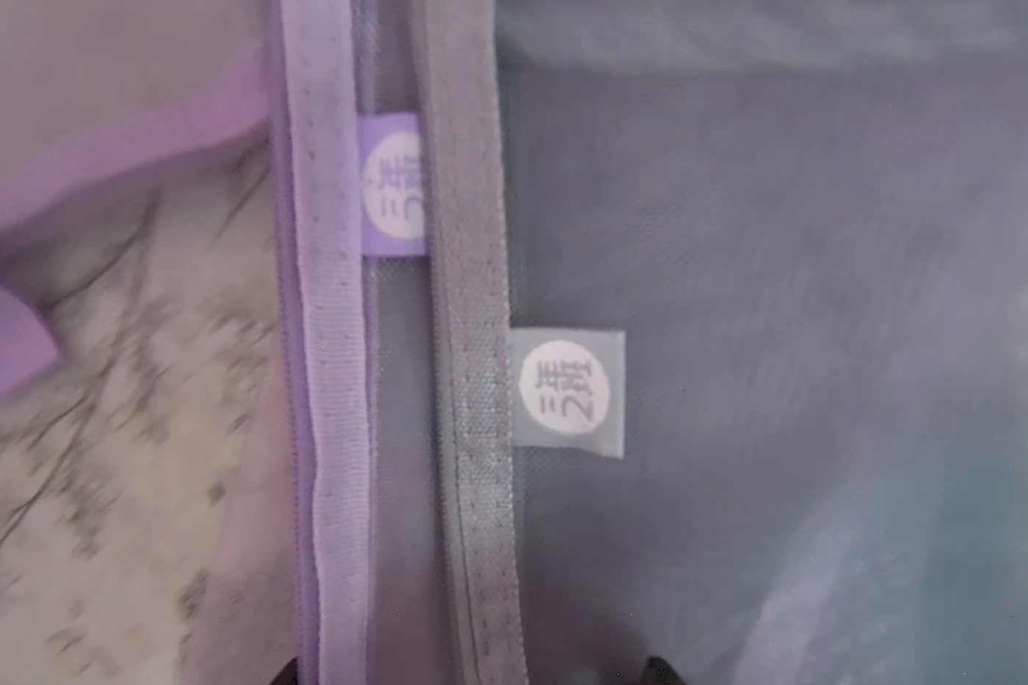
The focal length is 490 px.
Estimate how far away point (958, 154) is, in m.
0.081
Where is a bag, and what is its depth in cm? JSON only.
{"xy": [17, 78], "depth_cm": 8.5}
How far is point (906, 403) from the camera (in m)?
0.085
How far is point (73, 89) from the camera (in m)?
0.085
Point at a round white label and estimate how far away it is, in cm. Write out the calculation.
Pixel: (565, 386)
Edge pixels: (519, 374), (610, 400)
Size in the image = √((610 − 519)² + (400 − 374)²) = 95 px
Physical size ≈ 1.6 cm
Depth = focal length × physical size ÷ size in the image = 490 × 1.6 ÷ 95 = 8.3 cm
